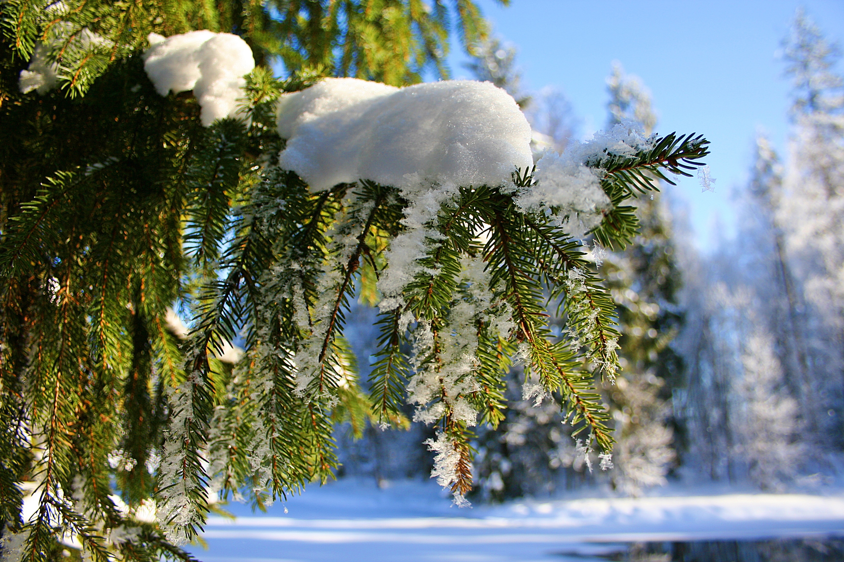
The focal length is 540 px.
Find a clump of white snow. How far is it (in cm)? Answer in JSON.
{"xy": [403, 134], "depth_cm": 42.3}
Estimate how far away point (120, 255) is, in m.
0.48
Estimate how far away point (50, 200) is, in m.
0.45
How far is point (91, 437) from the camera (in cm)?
50.9
